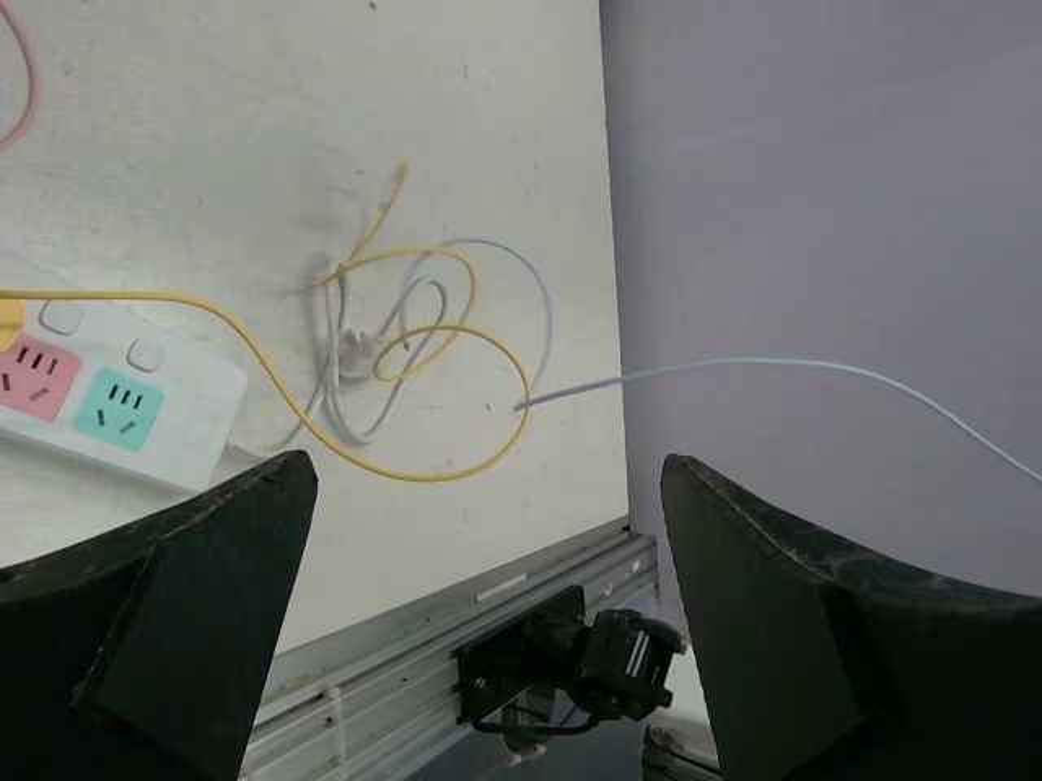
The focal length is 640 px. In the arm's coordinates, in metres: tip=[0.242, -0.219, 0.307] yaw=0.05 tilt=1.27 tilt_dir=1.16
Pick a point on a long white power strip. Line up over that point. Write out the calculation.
Long white power strip: at (100, 386)
Spot straight below the gripper: (25, 476)
Gap right in the image ≈ 0.016 m
Gap up in the image ≈ 0.044 m
Image right, in the arm's axes = (cos(yaw), sin(yaw)) = (cos(0.05), sin(0.05)) = (0.999, 0.050)
Image up, in the arm's axes = (-sin(yaw), cos(yaw)) = (-0.050, 0.999)
Move = gap right × image right + gap up × image up = 0.016 × (0.999, 0.050) + 0.044 × (-0.050, 0.999) = (0.014, 0.045) m
Target = tip + move = (0.242, -0.219) + (0.014, 0.045) = (0.256, -0.174) m
Length of the move = √(0.014² + 0.045²) = 0.047 m
Lined up before the move (within 0.02 m)? 0.047 ≥ 0.02, so no
